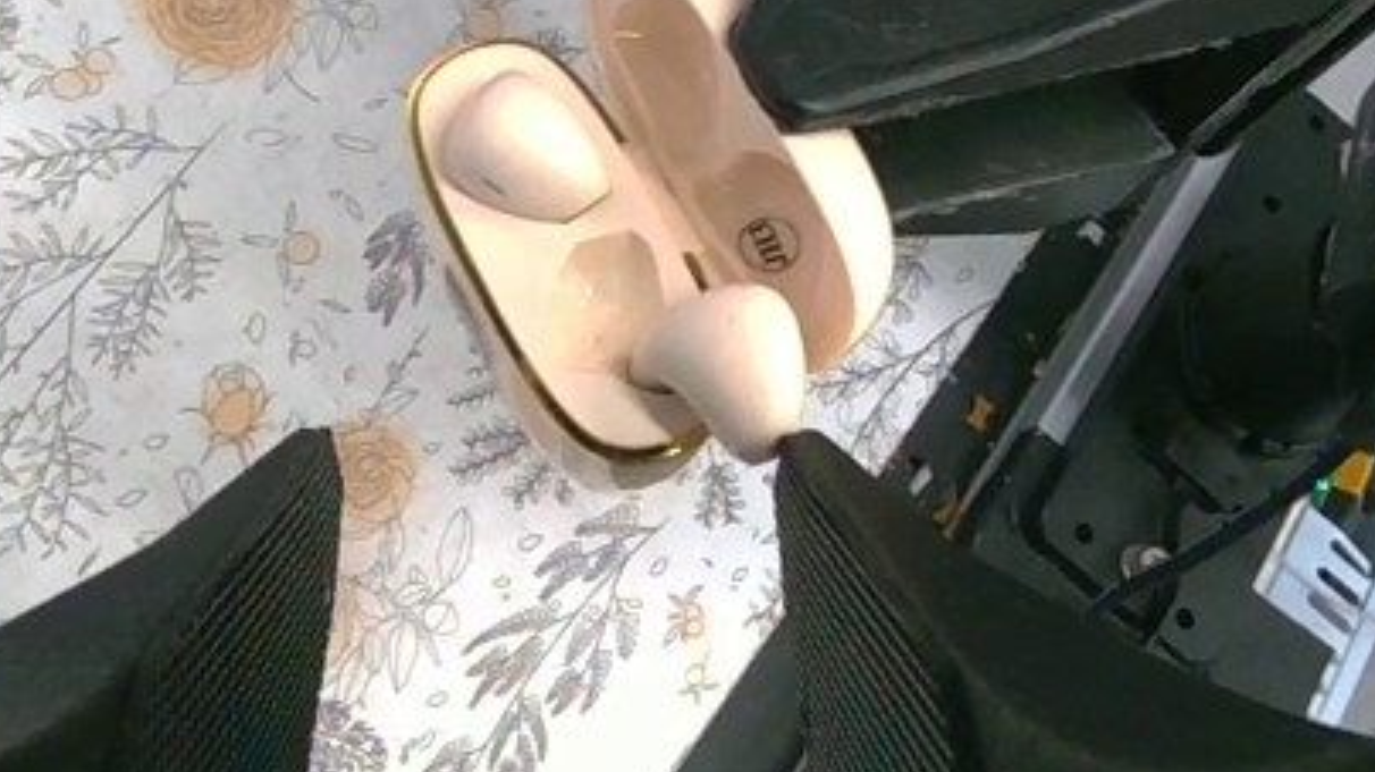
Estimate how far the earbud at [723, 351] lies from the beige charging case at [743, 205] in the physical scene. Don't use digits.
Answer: Two centimetres.
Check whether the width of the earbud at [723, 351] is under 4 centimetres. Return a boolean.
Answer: True
